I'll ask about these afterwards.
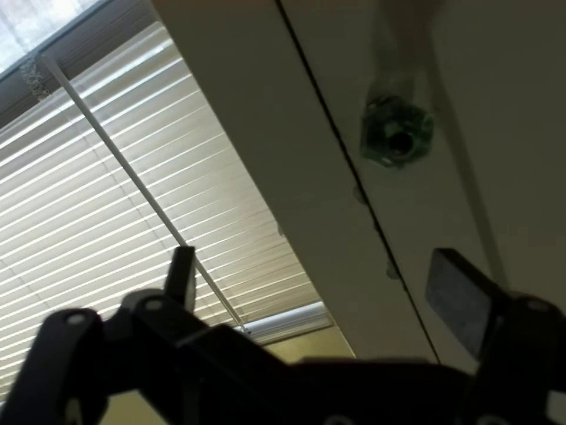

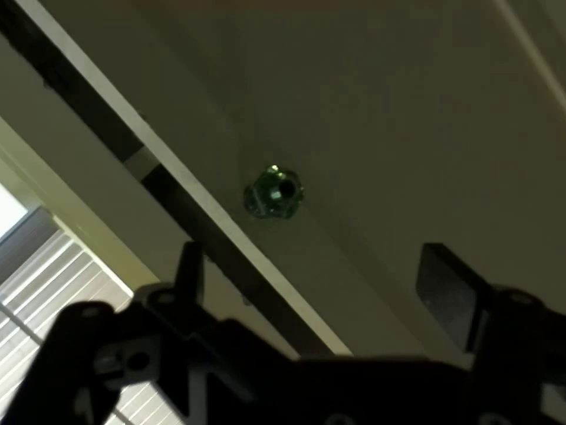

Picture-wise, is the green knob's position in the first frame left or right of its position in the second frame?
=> right
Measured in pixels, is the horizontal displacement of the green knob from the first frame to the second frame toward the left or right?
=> left
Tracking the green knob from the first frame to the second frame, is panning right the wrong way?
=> yes
